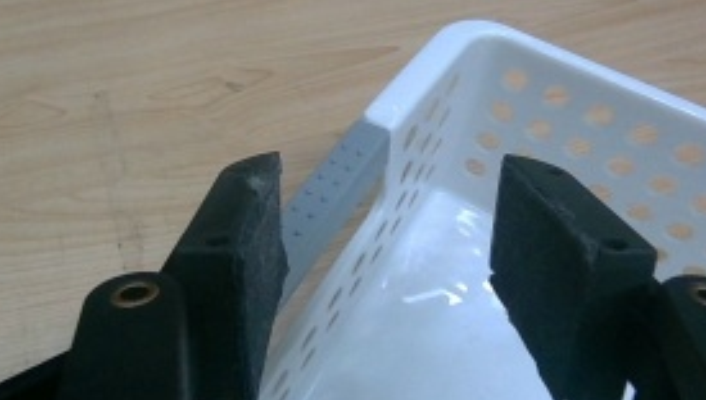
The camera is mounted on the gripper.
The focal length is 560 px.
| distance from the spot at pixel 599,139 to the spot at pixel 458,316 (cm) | 8.3 |
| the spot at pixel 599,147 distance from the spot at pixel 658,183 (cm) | 2.4 |
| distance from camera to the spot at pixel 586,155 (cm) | 20.8 |
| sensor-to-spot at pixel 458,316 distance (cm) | 21.2 |
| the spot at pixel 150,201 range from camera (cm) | 23.0 |
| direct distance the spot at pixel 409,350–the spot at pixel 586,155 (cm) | 9.7 |
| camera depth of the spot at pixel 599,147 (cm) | 20.4 |
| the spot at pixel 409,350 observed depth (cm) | 20.3 |
